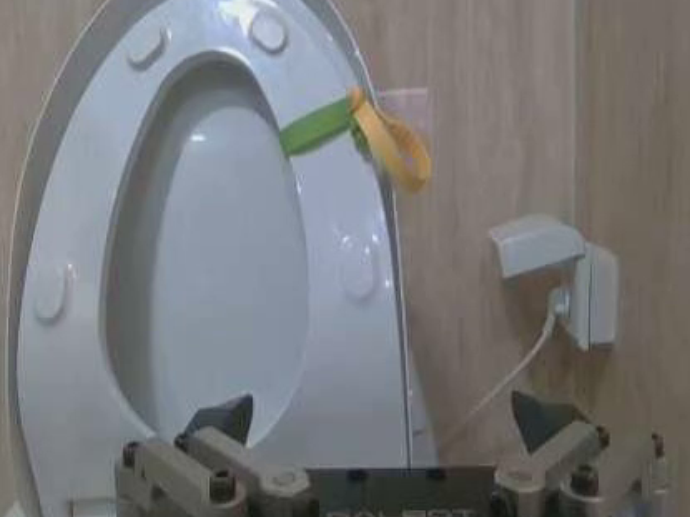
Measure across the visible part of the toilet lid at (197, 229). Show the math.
Physical span ~ 38.3 cm
Endpoints: (13, 244), (391, 214)
Span in the image = sqrt((391 - 13)**2 + (244 - 214)**2) = 379 px
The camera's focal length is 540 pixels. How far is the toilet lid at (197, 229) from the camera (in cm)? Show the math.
Distance from the camera = focal length * physical span / span in the image = 540 * 38.3 / 379 = 54.6 cm
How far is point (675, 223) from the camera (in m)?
0.582
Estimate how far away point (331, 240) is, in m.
0.514
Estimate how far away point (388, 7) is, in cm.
84.6
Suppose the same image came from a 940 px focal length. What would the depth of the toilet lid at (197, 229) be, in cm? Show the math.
Distance from the camera = focal length * physical span / span in the image = 940 * 38.3 / 379 = 95.0 cm
